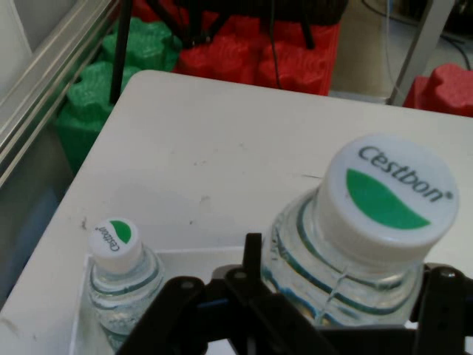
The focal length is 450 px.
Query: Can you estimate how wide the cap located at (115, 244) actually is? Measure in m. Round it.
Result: roughly 0.03 m
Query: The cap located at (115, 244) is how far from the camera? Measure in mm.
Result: Its depth is about 285 mm.
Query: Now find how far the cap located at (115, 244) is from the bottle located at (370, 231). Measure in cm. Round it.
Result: Roughly 21 cm in a straight line.
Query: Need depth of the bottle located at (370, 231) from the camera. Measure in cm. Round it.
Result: Roughly 11 cm.
